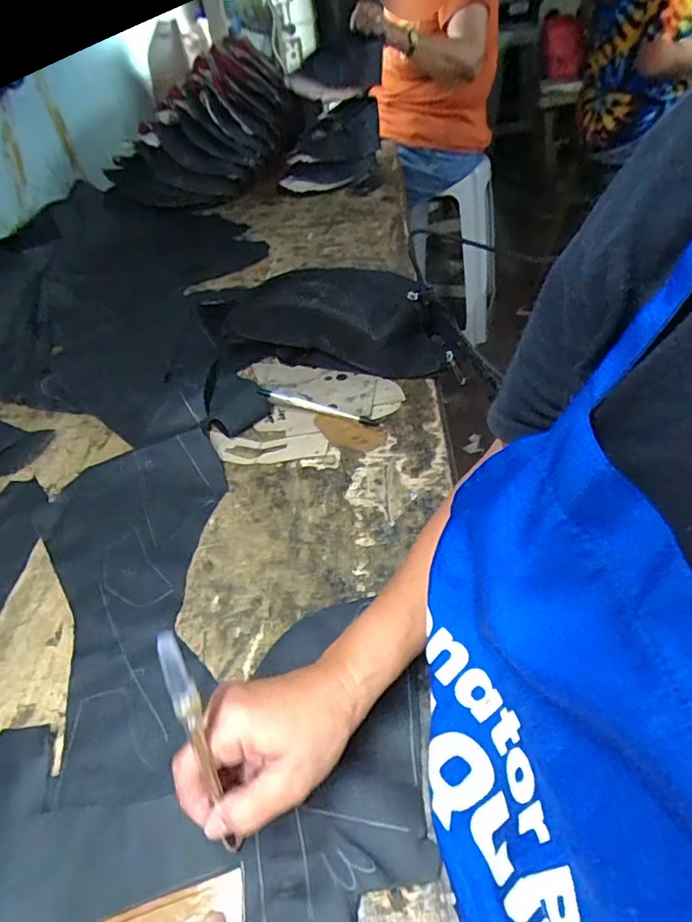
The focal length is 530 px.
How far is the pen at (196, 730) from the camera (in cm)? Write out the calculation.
Edges: (162, 632), (236, 850)
Real size across the line of sight ≈ 11.9 cm
Size in pixels = √((236 - 162)² + (850 - 632)²) = 230 px
Depth = focal length · real size / size in pixels = 530 · 11.9 / 230 = 27.4 cm
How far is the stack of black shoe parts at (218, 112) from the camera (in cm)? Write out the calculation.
Edges: (274, 58), (151, 206)
Real size across the line of sight ≈ 37.1 cm
Size in pixels = √((274 - 151)² + (206 - 58)²) = 192 px
Depth = focal length · real size / size in pixels = 530 · 37.1 / 192 = 102.4 cm
